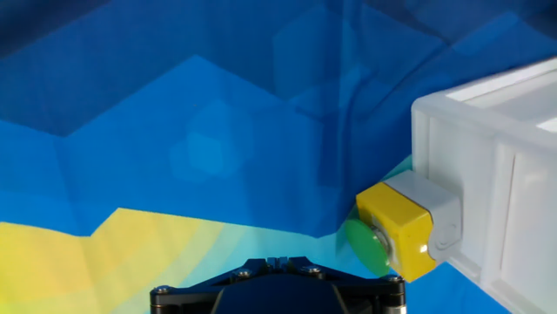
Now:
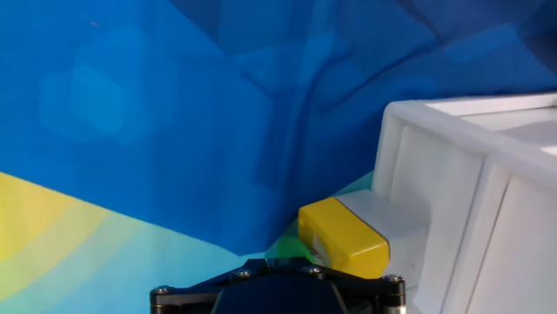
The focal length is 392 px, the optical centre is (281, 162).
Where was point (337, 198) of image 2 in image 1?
[385, 182]
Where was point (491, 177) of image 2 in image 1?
[499, 153]
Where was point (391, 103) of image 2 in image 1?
[416, 99]
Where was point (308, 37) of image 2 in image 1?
[339, 71]
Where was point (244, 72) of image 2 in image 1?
[297, 109]
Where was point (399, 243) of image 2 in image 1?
[439, 211]
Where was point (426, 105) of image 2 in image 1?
[445, 95]
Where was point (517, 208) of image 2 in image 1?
[523, 173]
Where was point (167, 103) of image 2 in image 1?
[249, 143]
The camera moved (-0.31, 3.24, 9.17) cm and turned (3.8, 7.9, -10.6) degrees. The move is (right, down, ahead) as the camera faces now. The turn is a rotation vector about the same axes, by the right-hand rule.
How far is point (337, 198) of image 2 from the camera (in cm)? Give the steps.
Match in image 1: (385, 182)
Lens distortion: small
Corrected for the turn = (385, 182) rotated by (-3.8, -7.9, 10.6) degrees = (322, 221)
Disparity in y = 221 − 198 = 23 px
Pixels from centre = 221 − 162 = 59 px
Depth = (focal length × move down − pixels from centre × move ahead) ÷ disparity = (392 × 3.24 − 59 × 9.17) ÷ 23 = (1270.08 − 541.03) ÷ 23 = 729.05 ÷ 23 = 31.7 cm
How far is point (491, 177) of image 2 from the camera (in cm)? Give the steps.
Match in image 1: (499, 153)
Lens distortion: small
Corrected for the turn = (499, 153) rotated by (-3.8, -7.9, 10.6) degrees = (430, 212)
Disparity in x = 430 − 491 = -61 px
Pixels from centre = 430 − 281 = 149 px
Depth = (focal length × move right − pixels from centre × move ahead) ÷ disparity = (392 × (-0.31) − 149 × 9.17) ÷ (-61) = (-121.52 − 1366.33) ÷ (-61) = -1487.85 ÷ (-61) = 24.4 cm
